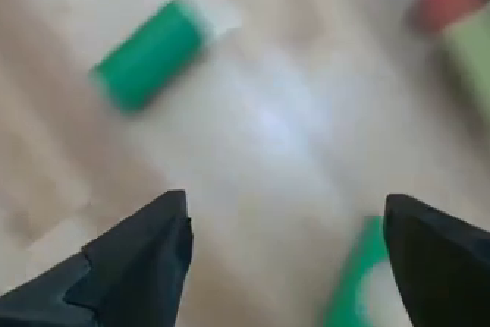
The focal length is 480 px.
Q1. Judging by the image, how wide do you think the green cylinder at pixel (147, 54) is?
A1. about 3 cm

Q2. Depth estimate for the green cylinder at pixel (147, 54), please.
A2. about 25 cm

